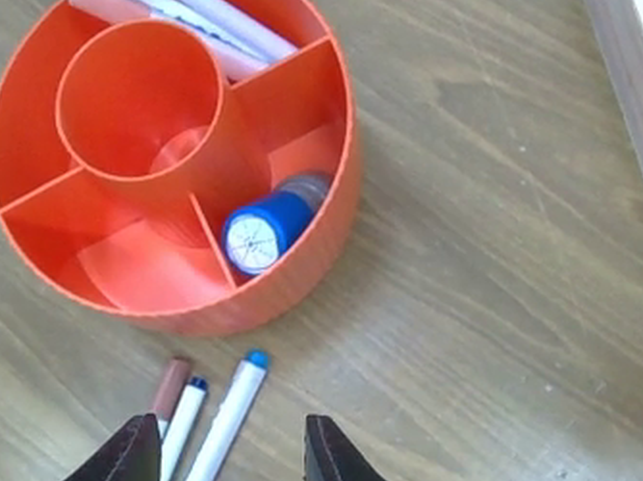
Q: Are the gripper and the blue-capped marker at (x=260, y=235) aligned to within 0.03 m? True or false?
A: false
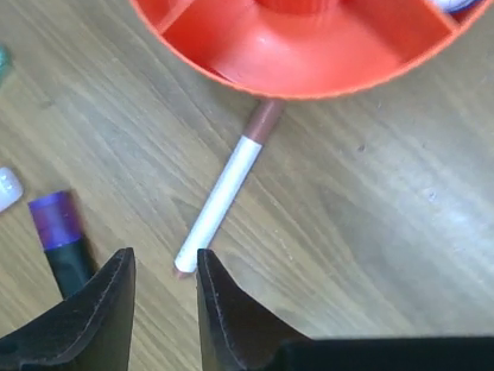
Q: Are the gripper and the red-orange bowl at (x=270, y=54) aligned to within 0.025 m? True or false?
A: false
